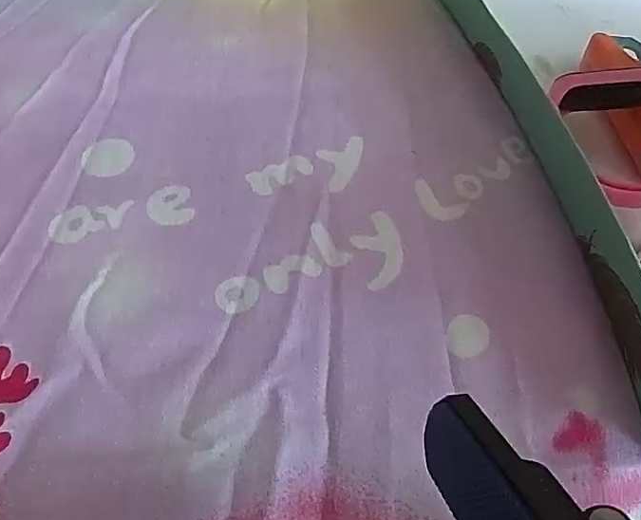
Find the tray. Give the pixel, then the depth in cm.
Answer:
(610, 284), 17.1 cm

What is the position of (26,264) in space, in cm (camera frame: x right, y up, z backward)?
(-9.2, -0.2, -16.7)

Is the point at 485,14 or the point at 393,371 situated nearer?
the point at 393,371

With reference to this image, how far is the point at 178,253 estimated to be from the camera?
0.175 metres

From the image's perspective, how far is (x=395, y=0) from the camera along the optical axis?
0.832ft

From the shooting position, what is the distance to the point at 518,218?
0.193 m

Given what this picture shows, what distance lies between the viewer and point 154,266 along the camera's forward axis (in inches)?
6.76

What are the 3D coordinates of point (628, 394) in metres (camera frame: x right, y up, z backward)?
(0.098, -0.041, -0.161)

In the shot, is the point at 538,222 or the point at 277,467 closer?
the point at 277,467

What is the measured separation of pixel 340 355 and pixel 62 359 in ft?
0.258

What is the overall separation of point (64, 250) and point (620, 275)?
0.571ft

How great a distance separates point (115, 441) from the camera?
0.141 meters

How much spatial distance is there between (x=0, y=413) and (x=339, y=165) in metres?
0.134

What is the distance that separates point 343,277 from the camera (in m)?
0.177

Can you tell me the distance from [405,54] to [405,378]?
0.139 m

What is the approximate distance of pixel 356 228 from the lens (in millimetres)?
186

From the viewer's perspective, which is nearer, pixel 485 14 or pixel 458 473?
pixel 458 473

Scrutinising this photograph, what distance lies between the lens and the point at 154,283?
16.9 centimetres
